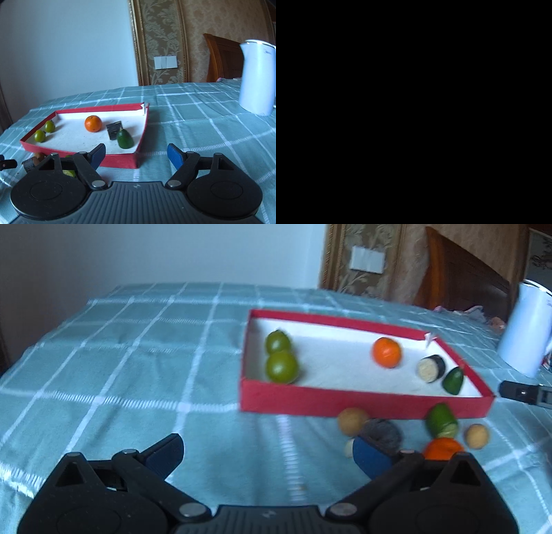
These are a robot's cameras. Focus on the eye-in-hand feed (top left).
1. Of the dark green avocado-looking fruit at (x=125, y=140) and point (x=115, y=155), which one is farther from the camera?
dark green avocado-looking fruit at (x=125, y=140)
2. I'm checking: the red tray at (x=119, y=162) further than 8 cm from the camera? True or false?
true
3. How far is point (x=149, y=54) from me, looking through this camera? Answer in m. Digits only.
0.788
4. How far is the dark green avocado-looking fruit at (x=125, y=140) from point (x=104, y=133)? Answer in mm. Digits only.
82
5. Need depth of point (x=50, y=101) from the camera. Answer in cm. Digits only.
67.2
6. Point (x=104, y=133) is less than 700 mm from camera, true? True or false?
true
